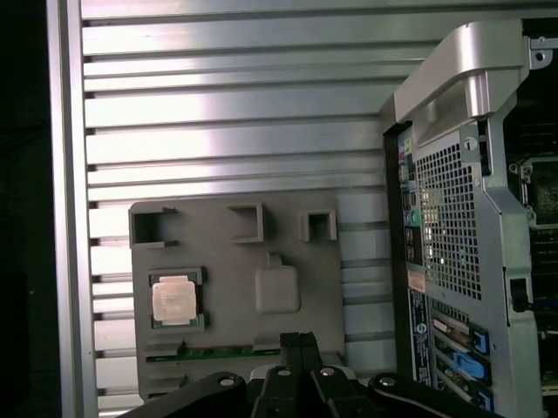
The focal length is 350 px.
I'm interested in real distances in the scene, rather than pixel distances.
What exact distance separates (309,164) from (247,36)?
157 millimetres

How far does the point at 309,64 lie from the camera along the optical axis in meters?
0.379

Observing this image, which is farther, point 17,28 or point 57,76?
point 17,28

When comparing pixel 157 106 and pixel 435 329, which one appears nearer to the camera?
pixel 435 329

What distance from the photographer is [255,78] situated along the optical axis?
37.8cm

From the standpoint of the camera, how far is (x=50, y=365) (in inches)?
46.53

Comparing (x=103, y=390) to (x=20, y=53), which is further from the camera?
(x=20, y=53)

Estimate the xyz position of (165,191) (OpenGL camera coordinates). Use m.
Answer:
(-0.121, 0.023, -0.372)

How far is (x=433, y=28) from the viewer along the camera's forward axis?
0.383m

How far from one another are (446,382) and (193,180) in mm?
325

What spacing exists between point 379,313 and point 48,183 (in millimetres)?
1244

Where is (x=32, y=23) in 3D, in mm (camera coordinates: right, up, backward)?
(-858, 663, -1202)

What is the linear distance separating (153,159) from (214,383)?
311 mm

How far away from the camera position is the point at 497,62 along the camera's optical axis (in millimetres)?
207

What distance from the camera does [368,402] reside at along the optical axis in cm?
9.1

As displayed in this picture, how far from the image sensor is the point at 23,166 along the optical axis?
3.912ft

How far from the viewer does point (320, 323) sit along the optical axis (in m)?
0.365

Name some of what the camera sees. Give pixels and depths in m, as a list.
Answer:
- cpu (174, 301): 0.346 m
